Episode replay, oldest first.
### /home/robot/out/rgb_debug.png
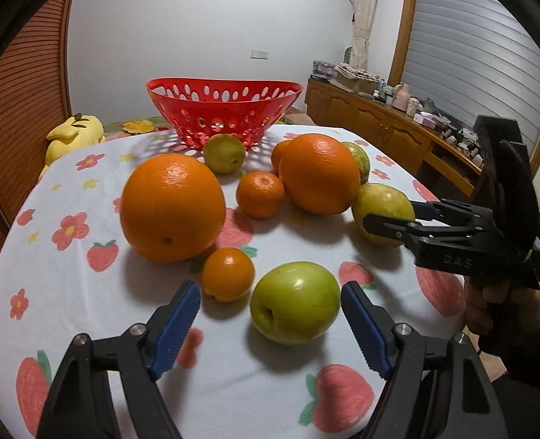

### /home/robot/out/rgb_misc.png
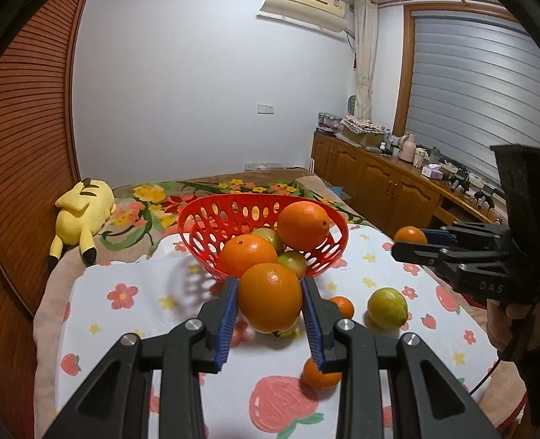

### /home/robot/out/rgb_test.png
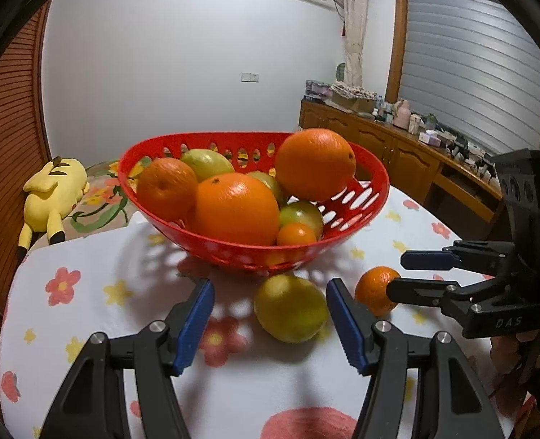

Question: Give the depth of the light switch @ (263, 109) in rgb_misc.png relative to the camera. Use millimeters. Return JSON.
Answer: {"result_mm": 1991}

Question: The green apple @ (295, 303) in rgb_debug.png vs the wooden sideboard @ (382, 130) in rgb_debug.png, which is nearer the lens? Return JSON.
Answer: {"result": "green apple"}

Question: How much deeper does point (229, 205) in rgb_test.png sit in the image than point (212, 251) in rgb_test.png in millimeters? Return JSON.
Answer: {"result_mm": 36}

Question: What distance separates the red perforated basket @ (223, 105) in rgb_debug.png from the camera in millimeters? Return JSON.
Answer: {"result_mm": 221}

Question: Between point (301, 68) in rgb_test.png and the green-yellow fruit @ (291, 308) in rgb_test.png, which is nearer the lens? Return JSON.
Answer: {"result": "green-yellow fruit @ (291, 308) in rgb_test.png"}

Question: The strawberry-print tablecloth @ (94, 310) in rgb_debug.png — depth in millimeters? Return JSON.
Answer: {"result_mm": 115}

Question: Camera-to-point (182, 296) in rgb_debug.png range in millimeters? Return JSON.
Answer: {"result_mm": 91}

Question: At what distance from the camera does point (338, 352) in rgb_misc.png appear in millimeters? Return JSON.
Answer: {"result_mm": 66}

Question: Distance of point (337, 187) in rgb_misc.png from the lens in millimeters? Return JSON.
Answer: {"result_mm": 1987}

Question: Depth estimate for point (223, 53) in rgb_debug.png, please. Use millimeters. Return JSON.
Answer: {"result_mm": 1603}

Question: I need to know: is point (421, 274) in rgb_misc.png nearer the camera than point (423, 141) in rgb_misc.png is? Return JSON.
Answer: {"result": true}

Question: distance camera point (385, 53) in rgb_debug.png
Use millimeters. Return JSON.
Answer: {"result_mm": 1461}

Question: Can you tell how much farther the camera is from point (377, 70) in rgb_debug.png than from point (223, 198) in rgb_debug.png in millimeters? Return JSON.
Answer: {"result_mm": 1484}

